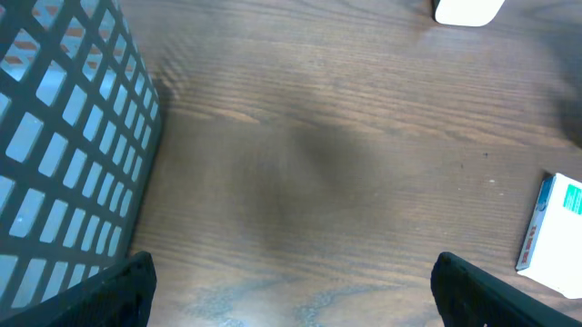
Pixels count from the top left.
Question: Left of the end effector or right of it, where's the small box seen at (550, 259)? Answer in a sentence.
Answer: With respect to the fingers, the small box seen at (550, 259) is located on the right.

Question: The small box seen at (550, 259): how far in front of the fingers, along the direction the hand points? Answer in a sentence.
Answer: The axial distance from the jaws to the small box seen at (550, 259) is 15.8 cm.

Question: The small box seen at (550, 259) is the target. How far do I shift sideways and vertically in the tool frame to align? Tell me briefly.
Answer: You'd move 26.7 cm to the right and 14.9 cm down.

